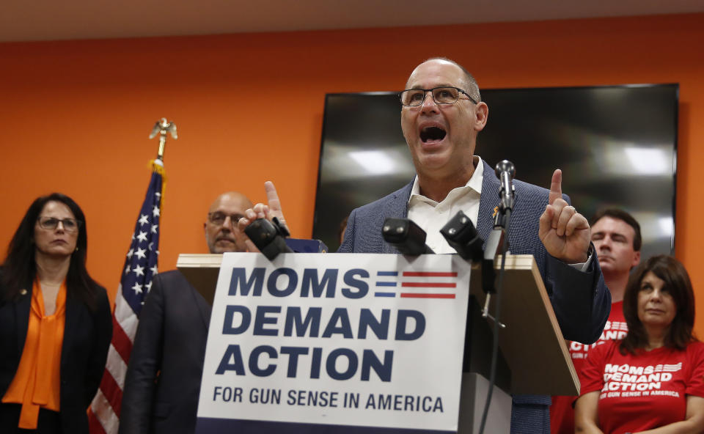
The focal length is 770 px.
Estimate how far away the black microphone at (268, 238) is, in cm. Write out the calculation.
Edges: (258, 218), (287, 253)
Actual span across the view ≈ 8.2 cm
Span in the image = √((287 - 258)² + (253 - 218)²) = 45 px
Distance from the camera = focal length × actual span / span in the image = 770 × 8.2 / 45 = 140.3 cm
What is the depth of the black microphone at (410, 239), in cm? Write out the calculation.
Edges: (387, 218), (431, 253)
Actual span across the view ≈ 9.4 cm
Span in the image = √((431 - 387)² + (253 - 218)²) = 56 px
Distance from the camera = focal length × actual span / span in the image = 770 × 9.4 / 56 = 129.2 cm
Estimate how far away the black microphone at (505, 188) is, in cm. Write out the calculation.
Edges: (505, 159), (505, 208)
Actual span across the view ≈ 8.9 cm
Span in the image = 208 - 159 = 49 px
Distance from the camera = focal length × actual span / span in the image = 770 × 8.9 / 49 = 139.9 cm
